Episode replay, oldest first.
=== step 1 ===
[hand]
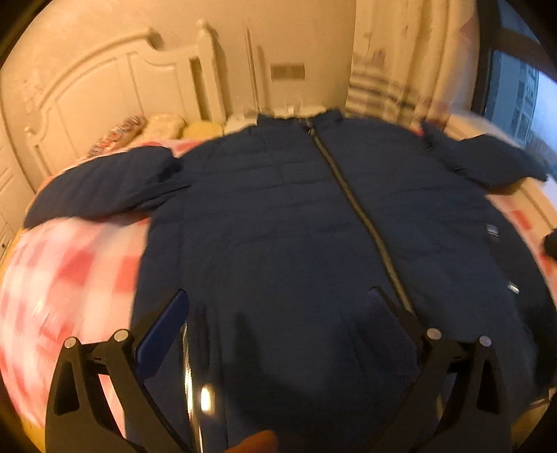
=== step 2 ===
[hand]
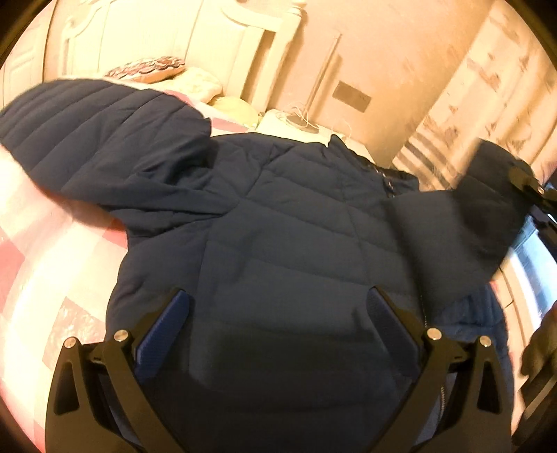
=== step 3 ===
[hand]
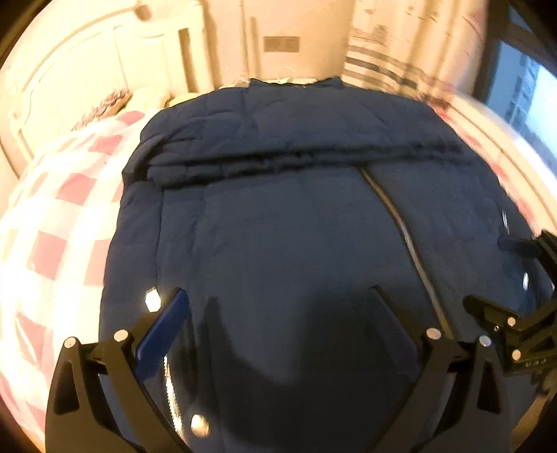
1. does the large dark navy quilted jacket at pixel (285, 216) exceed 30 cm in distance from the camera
Nope.
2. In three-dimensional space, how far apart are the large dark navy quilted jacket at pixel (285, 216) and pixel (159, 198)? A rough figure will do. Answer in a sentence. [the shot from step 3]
Going straight from the large dark navy quilted jacket at pixel (285, 216) to pixel (159, 198) covers 12 cm.
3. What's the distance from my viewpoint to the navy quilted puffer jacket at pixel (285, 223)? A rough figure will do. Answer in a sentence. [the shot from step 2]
The navy quilted puffer jacket at pixel (285, 223) is at a depth of 18 cm.
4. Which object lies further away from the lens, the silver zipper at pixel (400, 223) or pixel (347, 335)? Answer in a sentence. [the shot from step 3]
Comparing how far the silver zipper at pixel (400, 223) and pixel (347, 335) are from the camera, the farther is the silver zipper at pixel (400, 223).
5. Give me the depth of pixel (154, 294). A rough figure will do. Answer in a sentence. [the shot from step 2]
Pixel (154, 294) lies at roughly 10 cm from the camera.
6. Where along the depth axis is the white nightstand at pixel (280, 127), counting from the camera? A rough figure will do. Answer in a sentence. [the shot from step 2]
The white nightstand at pixel (280, 127) appears at a camera distance of 76 cm.
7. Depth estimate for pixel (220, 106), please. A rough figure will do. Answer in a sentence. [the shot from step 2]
As far as I can tell, pixel (220, 106) is 71 cm from the camera.
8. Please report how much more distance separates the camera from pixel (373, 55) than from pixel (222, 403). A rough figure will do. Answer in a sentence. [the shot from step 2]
The camera's distance to pixel (373, 55) is greater than its distance to pixel (222, 403) by 56 cm.
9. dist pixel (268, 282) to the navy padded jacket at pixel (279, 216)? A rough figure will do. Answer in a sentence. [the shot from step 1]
A string stretched from pixel (268, 282) to the navy padded jacket at pixel (279, 216) would measure 8 cm.
